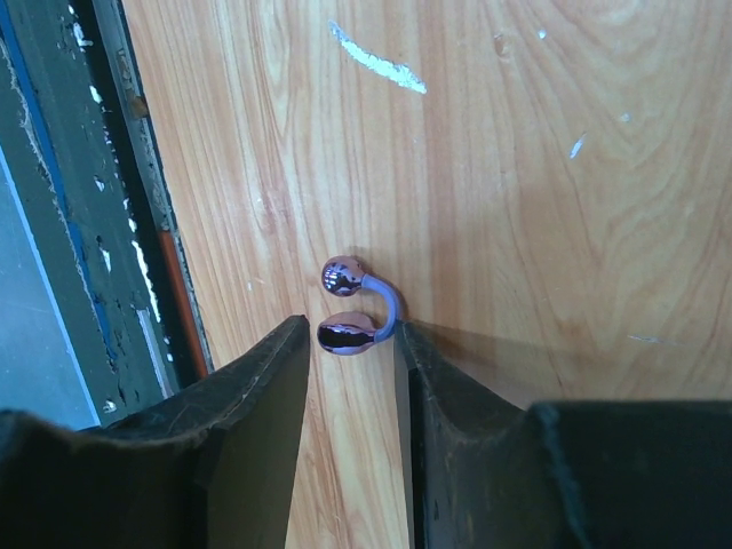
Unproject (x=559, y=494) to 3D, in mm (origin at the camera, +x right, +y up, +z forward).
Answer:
(13, -14, 32)

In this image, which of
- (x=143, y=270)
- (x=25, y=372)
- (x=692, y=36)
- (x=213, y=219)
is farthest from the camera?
(x=25, y=372)

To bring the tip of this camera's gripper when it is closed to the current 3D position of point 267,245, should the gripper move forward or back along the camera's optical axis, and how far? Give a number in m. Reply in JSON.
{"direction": "forward", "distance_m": 0.028}

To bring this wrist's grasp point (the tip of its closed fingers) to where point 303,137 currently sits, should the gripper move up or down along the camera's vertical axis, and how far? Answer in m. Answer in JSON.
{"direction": "up", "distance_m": 0.059}

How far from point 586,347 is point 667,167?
0.05 metres

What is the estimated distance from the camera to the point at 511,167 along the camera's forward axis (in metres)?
0.12

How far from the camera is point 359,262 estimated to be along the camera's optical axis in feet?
0.50

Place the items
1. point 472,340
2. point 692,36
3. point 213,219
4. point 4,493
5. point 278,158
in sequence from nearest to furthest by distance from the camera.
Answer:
1. point 4,493
2. point 692,36
3. point 472,340
4. point 278,158
5. point 213,219

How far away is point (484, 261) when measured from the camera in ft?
0.42

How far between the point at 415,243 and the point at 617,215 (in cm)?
5.3

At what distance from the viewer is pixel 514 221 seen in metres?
0.12

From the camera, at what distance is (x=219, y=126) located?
171 mm

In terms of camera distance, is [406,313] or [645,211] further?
[406,313]

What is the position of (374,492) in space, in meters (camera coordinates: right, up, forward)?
(0.003, -0.084, 0.189)

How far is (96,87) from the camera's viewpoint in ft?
0.70

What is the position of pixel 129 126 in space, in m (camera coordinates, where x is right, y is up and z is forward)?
(-0.106, 0.066, 0.219)

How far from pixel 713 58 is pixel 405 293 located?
9.1cm

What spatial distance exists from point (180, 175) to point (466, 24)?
0.13 meters

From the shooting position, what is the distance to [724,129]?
0.293 ft

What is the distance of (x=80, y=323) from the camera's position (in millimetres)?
303

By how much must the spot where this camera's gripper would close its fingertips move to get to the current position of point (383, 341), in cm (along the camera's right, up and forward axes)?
(1.0, -0.4, 0.9)

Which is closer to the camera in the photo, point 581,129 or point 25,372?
point 581,129

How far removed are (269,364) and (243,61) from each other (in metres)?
0.10

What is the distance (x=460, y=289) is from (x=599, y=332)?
0.04m

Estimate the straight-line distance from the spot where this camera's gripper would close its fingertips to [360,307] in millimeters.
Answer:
12

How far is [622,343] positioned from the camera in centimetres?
11.4

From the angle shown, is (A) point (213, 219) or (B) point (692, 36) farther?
(A) point (213, 219)
